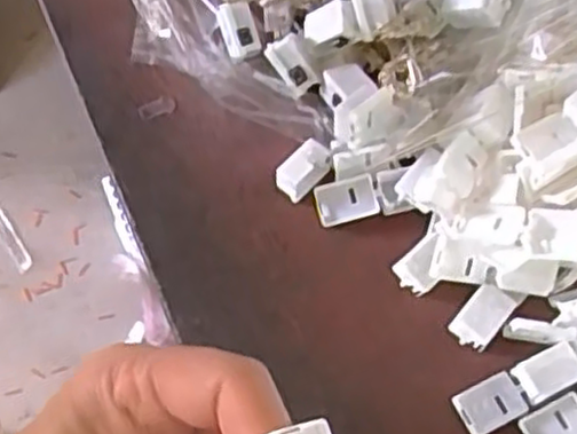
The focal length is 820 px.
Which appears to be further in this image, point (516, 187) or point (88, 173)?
point (88, 173)

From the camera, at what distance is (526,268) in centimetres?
36.0

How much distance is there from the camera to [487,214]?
1.173 feet

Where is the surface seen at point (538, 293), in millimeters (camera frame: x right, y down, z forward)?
(108, 33, 360)

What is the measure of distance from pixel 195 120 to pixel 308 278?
10.0 cm

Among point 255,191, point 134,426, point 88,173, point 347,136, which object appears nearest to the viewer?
point 134,426

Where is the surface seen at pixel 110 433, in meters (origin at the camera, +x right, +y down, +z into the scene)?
(-0.050, 0.060, 0.228)

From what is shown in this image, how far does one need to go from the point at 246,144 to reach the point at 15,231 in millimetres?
826

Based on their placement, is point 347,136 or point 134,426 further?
point 347,136

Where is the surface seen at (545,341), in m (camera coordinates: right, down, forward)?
(0.110, 0.053, 0.355)

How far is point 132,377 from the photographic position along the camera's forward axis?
0.759 feet

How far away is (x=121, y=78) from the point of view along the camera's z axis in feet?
1.334

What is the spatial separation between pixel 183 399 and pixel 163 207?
0.169 m

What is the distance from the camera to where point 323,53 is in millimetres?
395

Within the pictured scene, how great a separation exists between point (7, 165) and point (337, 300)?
0.931 meters

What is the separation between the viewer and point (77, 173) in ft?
3.857

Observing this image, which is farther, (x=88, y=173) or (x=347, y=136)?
(x=88, y=173)

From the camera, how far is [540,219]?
1.141 ft

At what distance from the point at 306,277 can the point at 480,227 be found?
7.9 cm

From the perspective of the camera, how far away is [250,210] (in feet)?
1.266

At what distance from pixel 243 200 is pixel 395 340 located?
95 mm

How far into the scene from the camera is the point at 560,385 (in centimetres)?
34.9

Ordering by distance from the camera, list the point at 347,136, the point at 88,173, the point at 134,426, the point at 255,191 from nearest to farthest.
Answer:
1. the point at 134,426
2. the point at 347,136
3. the point at 255,191
4. the point at 88,173
